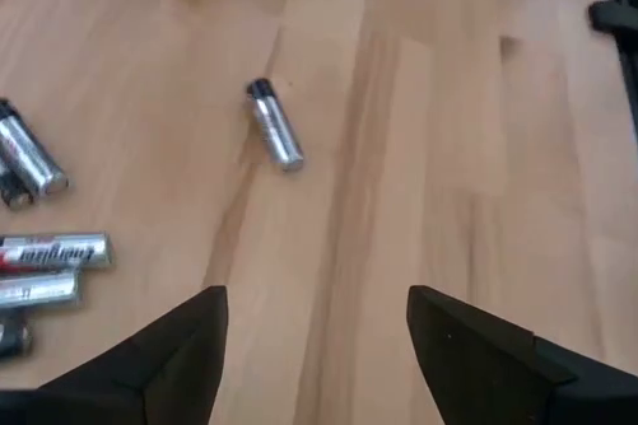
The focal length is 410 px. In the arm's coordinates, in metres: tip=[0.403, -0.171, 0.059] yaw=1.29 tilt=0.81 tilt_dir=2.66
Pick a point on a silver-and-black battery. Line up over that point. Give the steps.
Silver-and-black battery: at (270, 115)
Where the gripper would land: (279, 349)
Offset right in the image ~ -0.006 m
Offset up in the image ~ 0.113 m
Image right, in the arm's axes = (cos(yaw), sin(yaw)) = (cos(1.29), sin(1.29)) = (0.277, 0.961)
Image up, in the arm's axes = (-sin(yaw), cos(yaw)) = (-0.961, 0.277)
Move = offset right * image right + offset up * image up = -0.006 * (0.277, 0.961) + 0.113 * (-0.961, 0.277) = (-0.110, 0.026) m
Target = tip + move = (0.403, -0.171) + (-0.110, 0.026) = (0.293, -0.145) m
Length of the move = sqrt((-0.110)**2 + 0.026**2) = 0.113 m
Lined up before moving (within 0.02 m)? 0.113 >= 0.02, so no
